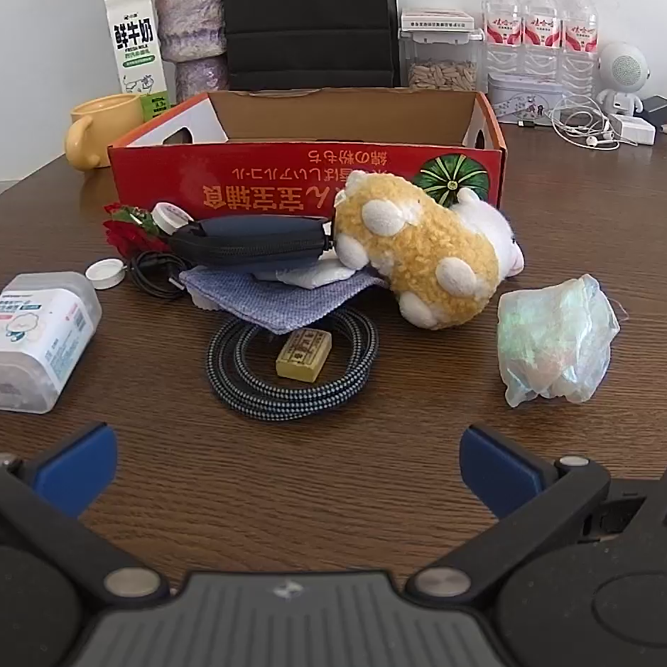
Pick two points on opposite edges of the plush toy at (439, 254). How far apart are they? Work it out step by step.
True size ≈ 10.5 cm
Opposite edges: (350, 175), (489, 298)
Size in the image = √((489 - 350)² + (298 - 175)²) = 186 px
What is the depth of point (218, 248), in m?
0.276
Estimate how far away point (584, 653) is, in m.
0.039
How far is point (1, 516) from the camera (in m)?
0.068
